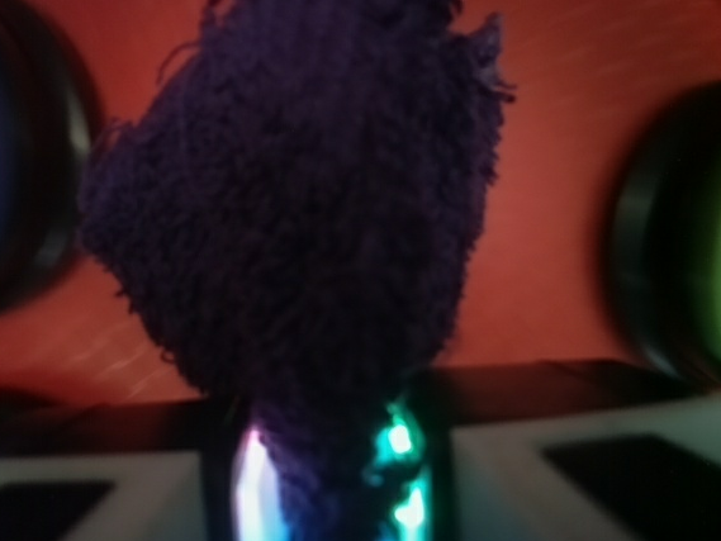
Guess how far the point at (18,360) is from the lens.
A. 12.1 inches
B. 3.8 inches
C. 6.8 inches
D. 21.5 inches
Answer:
B. 3.8 inches
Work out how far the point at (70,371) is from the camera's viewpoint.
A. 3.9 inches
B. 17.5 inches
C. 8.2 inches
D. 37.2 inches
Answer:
A. 3.9 inches
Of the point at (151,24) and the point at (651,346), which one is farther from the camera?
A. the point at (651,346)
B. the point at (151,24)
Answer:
A. the point at (651,346)
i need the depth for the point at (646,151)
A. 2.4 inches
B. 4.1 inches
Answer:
B. 4.1 inches
